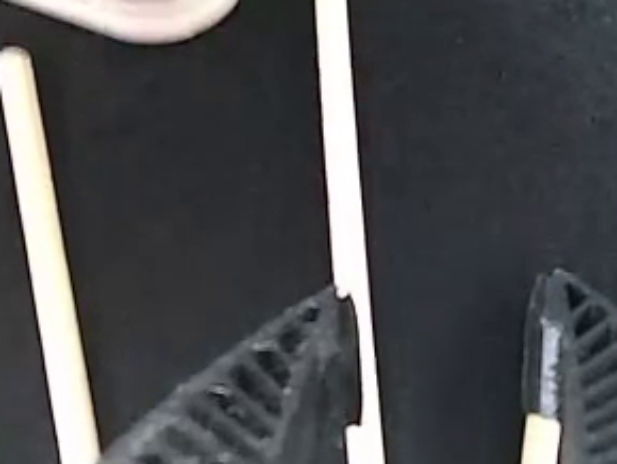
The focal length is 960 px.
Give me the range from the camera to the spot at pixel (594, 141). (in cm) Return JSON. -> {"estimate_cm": 17.6}
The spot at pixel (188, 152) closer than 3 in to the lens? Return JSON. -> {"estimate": false}
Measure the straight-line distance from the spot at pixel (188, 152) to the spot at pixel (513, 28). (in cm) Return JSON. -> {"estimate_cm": 6.6}
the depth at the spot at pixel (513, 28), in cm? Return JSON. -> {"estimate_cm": 18.3}
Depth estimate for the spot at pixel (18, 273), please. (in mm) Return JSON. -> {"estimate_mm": 175}
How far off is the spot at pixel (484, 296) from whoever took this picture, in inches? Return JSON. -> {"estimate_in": 6.7}
